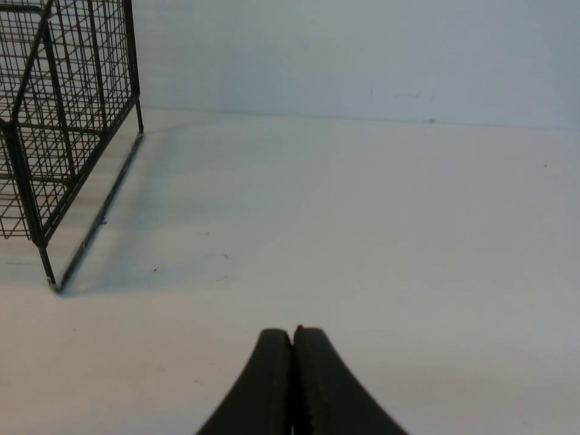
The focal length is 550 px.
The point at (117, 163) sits 45.8 centimeters from the camera.
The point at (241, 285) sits 34.3 centimeters from the camera.
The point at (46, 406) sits 26.0 centimeters from the camera.
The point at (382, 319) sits 32.5 centimeters from the camera.
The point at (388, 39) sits 52.0 centimeters from the camera.
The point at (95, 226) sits 38.2 centimeters from the camera.
